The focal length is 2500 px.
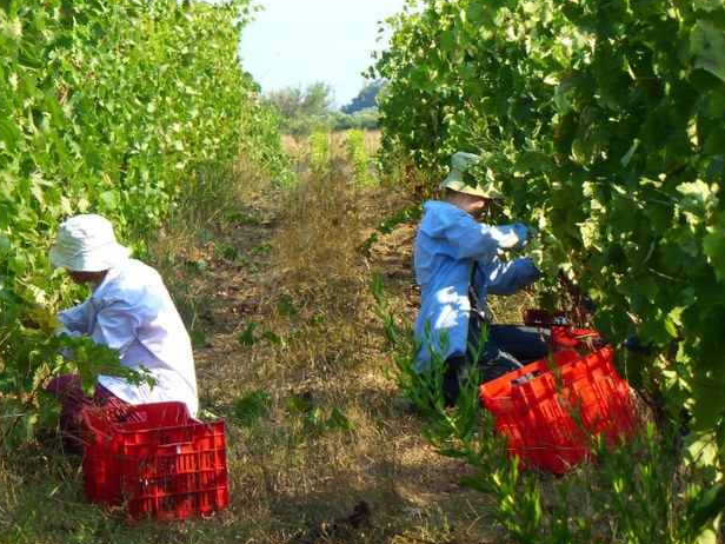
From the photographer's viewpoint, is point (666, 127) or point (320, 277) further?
point (320, 277)

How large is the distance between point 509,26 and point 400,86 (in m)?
10.7

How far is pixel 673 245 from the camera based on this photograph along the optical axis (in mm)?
4861

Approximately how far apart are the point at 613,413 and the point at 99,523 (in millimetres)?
1949

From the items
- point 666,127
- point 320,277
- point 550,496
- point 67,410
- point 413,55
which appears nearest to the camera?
point 666,127

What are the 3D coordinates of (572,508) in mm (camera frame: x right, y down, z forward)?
(692, 778, 8263)

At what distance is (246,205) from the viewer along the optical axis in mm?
29778

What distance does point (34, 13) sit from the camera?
30.8 feet

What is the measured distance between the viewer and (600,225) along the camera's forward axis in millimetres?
6507

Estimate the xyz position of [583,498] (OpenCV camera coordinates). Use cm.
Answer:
(75, 77, 855)

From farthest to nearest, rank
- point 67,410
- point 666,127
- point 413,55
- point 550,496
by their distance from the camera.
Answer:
1. point 413,55
2. point 67,410
3. point 550,496
4. point 666,127

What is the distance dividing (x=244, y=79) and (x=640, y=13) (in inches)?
1238

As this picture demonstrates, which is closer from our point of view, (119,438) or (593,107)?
(593,107)

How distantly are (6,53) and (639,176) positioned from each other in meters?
3.90

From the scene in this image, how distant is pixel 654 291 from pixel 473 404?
1.87 feet

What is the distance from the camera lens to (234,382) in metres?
13.7

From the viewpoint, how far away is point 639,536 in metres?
5.28

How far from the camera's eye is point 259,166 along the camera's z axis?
34.5 m

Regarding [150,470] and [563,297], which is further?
[563,297]

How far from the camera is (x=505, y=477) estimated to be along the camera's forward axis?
5.28 meters

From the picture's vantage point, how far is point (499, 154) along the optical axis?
10.1 meters

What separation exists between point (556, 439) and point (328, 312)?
23.8 ft

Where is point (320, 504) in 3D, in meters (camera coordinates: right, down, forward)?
(-0.14, 0.80, 8.64)
